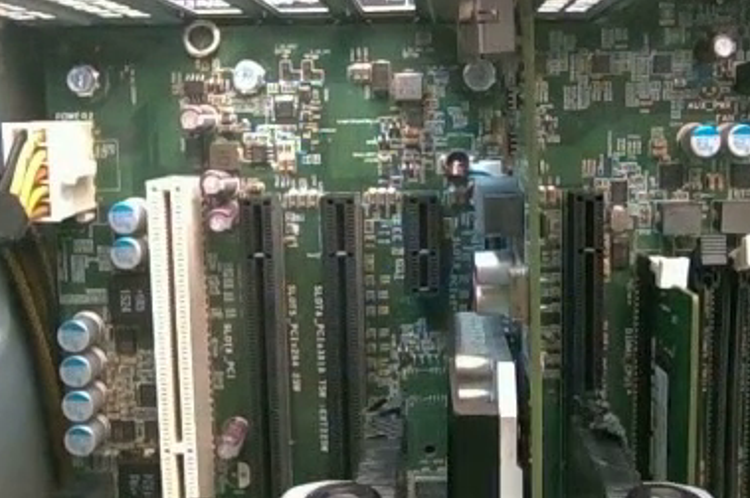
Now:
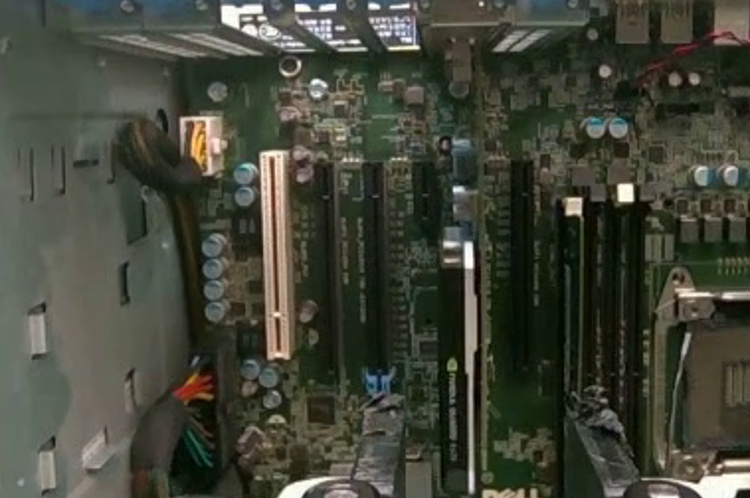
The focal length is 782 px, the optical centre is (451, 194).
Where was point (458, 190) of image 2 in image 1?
[486, 260]
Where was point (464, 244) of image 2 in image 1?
[497, 359]
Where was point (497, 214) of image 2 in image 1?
[541, 279]
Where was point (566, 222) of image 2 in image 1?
[659, 296]
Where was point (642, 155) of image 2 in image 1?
out of view
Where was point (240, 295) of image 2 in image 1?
[127, 409]
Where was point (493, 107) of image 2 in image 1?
[535, 106]
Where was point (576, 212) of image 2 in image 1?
[678, 282]
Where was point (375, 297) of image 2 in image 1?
[342, 412]
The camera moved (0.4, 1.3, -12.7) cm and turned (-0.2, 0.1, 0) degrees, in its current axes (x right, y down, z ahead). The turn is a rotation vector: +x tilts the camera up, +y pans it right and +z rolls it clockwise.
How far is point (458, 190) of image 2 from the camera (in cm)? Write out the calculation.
Match in image 1: (486, 260)
Lens distortion: small
With the camera's turn undone = (486, 260) rotated by (0.2, -0.1, 0) degrees = (485, 257)
Shift in y = 257 - 190 = 67 px
Pixels from centre = 257 - 194 = 63 px
Depth = (focal length * move down - pixels from centre * move ahead) / shift = (782 * 1.3 - 63 * (-12.7)) / 67 = (1016.6 - (-800.1)) / 67 = 1816.7 / 67 = 27.1 cm
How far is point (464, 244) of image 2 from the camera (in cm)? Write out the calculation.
Match in image 1: (497, 359)
Lens distortion: small
With the camera's turn undone = (497, 359) rotated by (0.2, -0.1, 0) degrees = (496, 356)
Shift in y = 356 - 244 = 112 px
Pixels from centre = 356 - 194 = 162 px
Depth = (focal length * move down - pixels from centre * move ahead) / shift = (782 * 1.3 - 162 * (-12.7)) / 112 = (1016.6 - (-2057.4)) / 112 = 3074 / 112 = 27.4 cm
